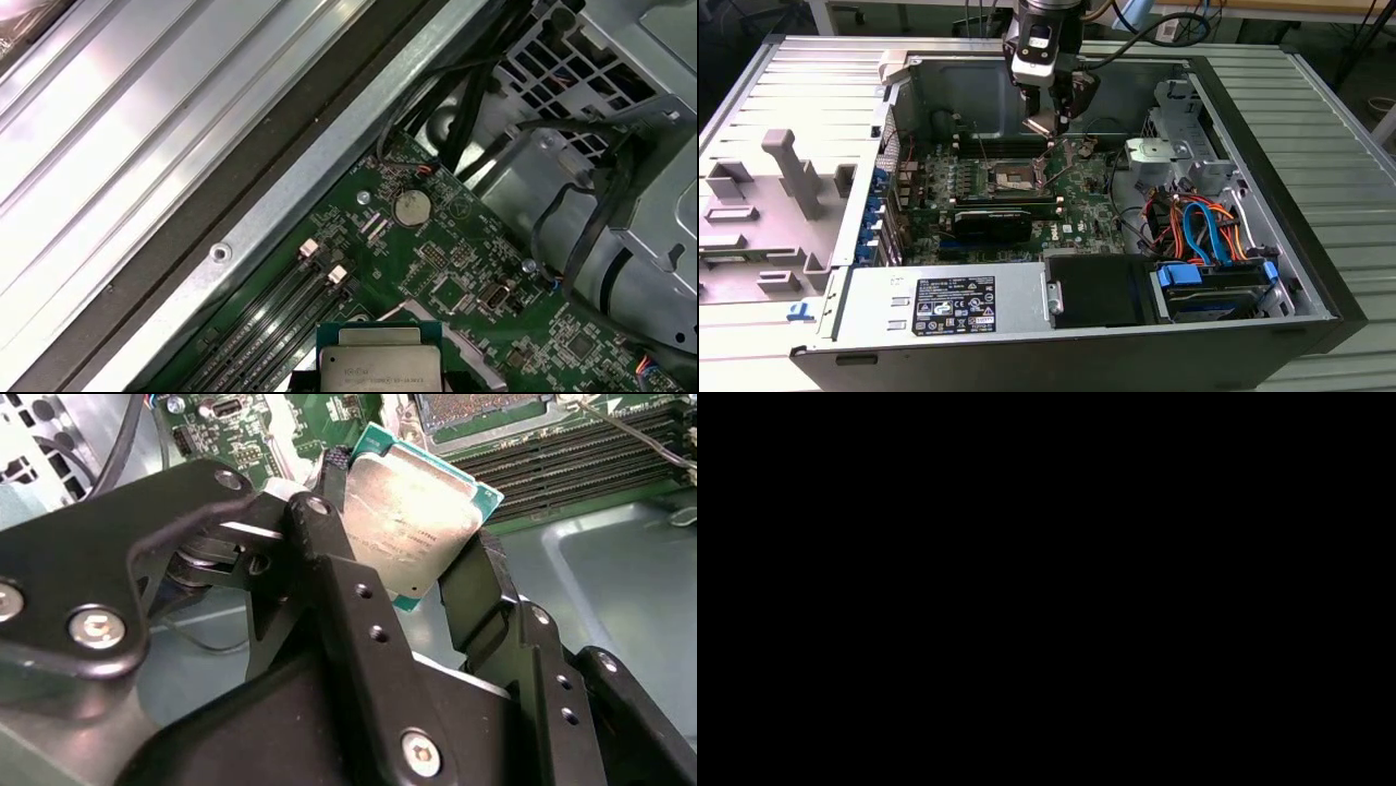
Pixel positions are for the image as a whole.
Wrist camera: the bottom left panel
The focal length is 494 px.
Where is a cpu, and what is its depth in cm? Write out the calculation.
Position in the image: (412, 520)
Opposite edges: (349, 465), (457, 556)
Span in the image = √((457 - 349)² + (556 - 465)²) = 141 px
True span ≈ 4.3 cm
Depth = focal length · true span / span in the image = 494 · 4.3 / 141 = 15.1 cm
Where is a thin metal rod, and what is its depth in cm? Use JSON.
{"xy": [632, 431], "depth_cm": 18.8}
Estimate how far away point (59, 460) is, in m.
0.242
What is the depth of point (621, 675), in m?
0.108
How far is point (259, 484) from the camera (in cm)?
24.3
